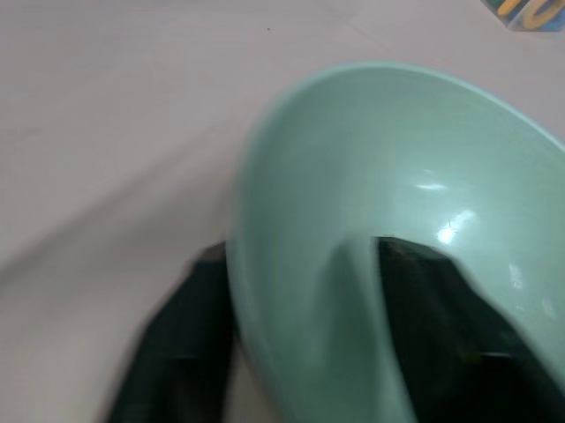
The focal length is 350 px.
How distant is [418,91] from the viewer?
12.7 cm

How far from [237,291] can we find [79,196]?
0.081 metres

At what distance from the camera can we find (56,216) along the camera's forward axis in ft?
0.380

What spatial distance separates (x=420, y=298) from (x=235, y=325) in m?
0.039

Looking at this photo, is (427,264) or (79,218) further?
(79,218)

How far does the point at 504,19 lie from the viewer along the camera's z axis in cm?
34.8

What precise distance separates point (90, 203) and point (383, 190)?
0.352ft

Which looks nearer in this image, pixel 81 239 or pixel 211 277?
pixel 211 277

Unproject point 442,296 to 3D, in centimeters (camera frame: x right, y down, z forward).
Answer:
(3.3, 1.7, 6.8)

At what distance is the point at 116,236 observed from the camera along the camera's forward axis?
11.8 centimetres

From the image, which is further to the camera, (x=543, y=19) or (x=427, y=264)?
(x=543, y=19)

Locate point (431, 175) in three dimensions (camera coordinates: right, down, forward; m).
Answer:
(0.062, -0.014, 0.140)

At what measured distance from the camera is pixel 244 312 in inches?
2.89

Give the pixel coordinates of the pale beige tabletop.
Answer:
(114, 114)

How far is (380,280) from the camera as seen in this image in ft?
0.308

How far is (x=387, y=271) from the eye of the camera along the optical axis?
0.090 metres

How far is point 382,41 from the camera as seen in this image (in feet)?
0.823

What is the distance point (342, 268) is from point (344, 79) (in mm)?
61
